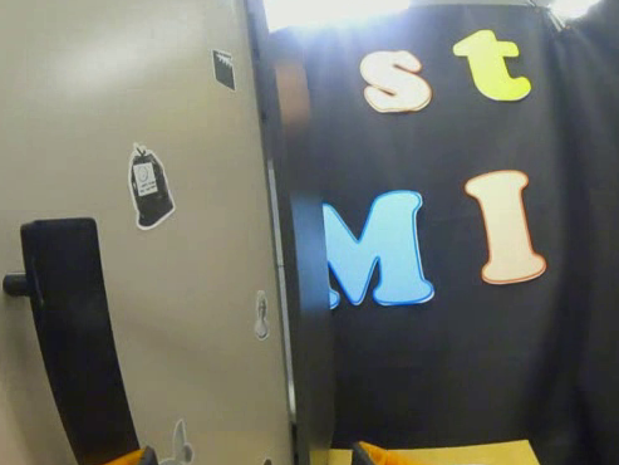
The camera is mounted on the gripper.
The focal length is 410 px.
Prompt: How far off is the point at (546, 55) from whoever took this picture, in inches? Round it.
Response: Depth: 39 in.

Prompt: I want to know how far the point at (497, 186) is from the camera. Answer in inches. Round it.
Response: Looks like 36 in.

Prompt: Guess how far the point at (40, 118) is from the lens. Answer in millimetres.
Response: 135 mm.

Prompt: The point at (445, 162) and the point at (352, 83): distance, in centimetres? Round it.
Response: They're about 39 cm apart.

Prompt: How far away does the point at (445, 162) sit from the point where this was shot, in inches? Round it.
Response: 38 in from the camera.

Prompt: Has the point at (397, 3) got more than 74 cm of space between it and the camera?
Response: yes

